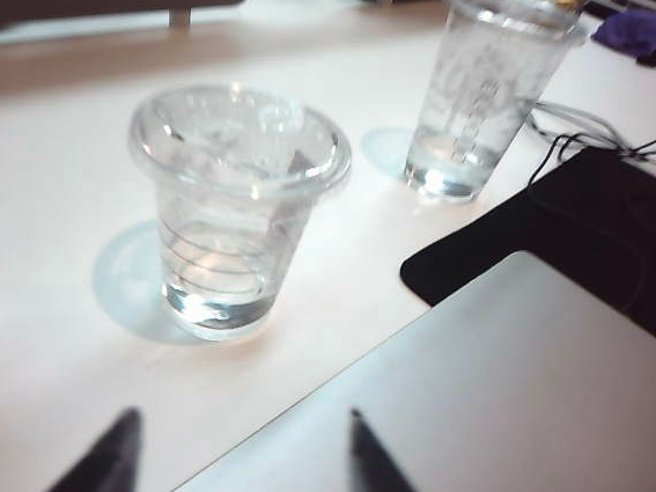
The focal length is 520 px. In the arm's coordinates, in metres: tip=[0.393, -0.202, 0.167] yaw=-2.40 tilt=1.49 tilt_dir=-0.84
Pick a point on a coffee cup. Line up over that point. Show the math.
Coffee cup: pixel (235, 207)
Where the gripper would land: below the image
Offset right in the image ≈ -0.014 m
Offset up in the image ≈ 0.117 m
Image right, in the arm's axes = (cos(yaw), sin(yaw)) = (cos(-2.40), sin(-2.40)) = (-0.737, -0.675)
Image up, in the arm's axes = (-sin(yaw), cos(yaw)) = (0.675, -0.737)
Move = offset right × image right + offset up × image up = -0.014 × (-0.737, -0.675) + 0.117 × (0.675, -0.737) = (0.089, -0.077) m
Target = tip + move = (0.393, -0.202) + (0.089, -0.077) = (0.482, -0.279) m
Distance to move = √(0.089² + (-0.077)²) = 0.118 m
Already lined up (within 0.02 m)? 0.118 ≥ 0.02, so no
